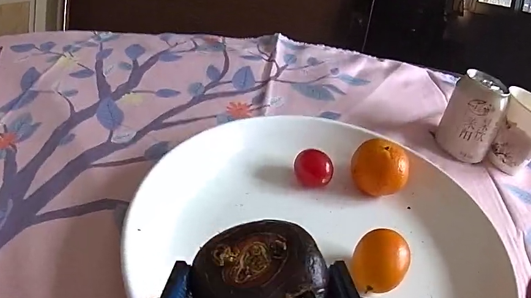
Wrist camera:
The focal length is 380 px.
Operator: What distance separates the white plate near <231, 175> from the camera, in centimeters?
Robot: about 27.3 cm
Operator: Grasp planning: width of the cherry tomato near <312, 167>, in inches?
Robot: about 1.2 in
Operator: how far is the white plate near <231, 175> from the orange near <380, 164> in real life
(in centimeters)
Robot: about 11.0 cm
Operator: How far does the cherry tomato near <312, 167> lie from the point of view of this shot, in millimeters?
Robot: about 275 mm
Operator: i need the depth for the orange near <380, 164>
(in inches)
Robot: about 10.6 in
